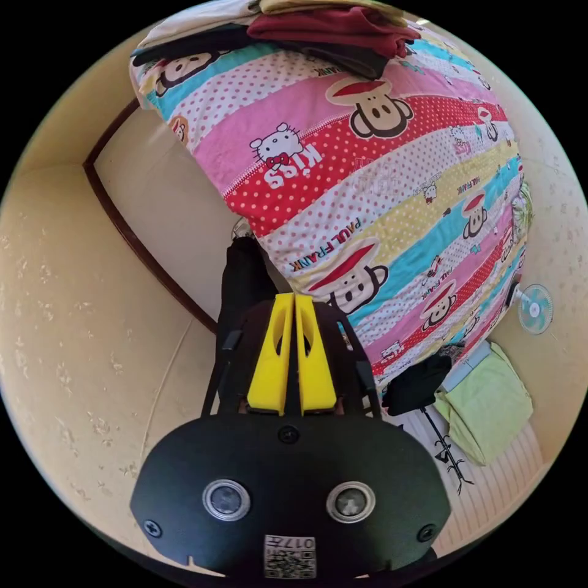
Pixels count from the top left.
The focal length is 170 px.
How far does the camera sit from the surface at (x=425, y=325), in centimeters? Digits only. 54.6
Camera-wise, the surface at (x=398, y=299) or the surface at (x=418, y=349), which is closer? surface at (x=398, y=299)
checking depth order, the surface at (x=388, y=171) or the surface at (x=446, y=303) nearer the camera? surface at (x=388, y=171)
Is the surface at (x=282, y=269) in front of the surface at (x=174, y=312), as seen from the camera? Yes
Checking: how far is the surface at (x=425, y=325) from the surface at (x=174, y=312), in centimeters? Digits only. 119.5
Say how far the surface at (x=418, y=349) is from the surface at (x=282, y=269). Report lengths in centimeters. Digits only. 66.3
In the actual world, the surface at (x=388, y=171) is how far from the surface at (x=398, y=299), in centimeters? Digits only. 34.2
